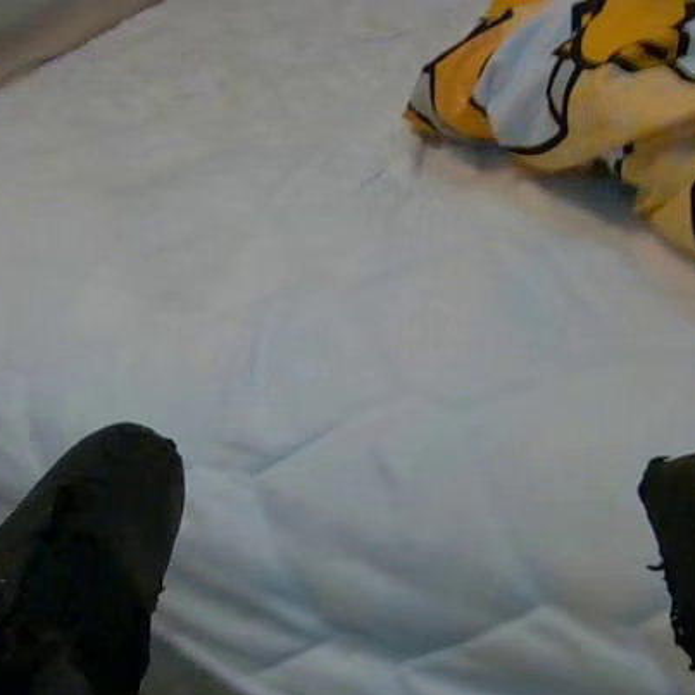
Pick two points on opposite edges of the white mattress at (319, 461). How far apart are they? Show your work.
Physical size ≈ 37.3 cm
Edge pixels: (210, 667), (483, 154)
Size in the image = √((483 - 210)² + (667 - 154)²) = 581 px
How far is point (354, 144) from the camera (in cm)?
57.0
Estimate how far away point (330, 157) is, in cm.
56.0
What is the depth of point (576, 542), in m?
0.269
